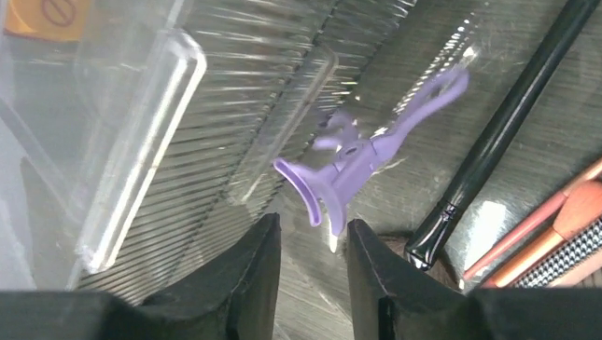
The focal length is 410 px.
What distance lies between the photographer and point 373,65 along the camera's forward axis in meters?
0.22

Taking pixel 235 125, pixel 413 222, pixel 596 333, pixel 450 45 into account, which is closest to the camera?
pixel 596 333

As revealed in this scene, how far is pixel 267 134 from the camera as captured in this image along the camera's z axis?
13.4 centimetres

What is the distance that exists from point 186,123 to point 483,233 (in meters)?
0.17

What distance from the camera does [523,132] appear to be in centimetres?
18.7

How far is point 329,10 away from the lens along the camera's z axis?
11.2 cm

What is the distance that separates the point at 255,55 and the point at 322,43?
0.090 feet

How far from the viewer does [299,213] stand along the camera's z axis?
268 mm

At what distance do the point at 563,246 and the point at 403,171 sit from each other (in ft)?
0.28

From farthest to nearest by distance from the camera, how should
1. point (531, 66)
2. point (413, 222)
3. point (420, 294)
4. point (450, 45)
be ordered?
point (413, 222) → point (450, 45) → point (531, 66) → point (420, 294)

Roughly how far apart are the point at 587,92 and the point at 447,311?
17.7 cm

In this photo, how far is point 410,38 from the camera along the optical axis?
8.16 inches

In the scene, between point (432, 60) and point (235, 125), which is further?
point (432, 60)

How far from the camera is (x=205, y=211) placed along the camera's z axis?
151 mm

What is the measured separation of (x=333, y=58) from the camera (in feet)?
0.43

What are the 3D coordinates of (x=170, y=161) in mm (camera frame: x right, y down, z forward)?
(-34, -2, 108)

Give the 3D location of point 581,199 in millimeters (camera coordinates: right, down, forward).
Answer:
(120, 13, 166)

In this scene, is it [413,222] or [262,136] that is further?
[413,222]

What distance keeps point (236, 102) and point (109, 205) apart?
1.59 inches

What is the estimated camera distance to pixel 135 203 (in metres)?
0.10

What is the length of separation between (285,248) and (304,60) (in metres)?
0.18

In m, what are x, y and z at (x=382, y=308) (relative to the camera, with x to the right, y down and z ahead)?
(0.014, 0.024, 0.067)

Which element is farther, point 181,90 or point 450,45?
point 450,45
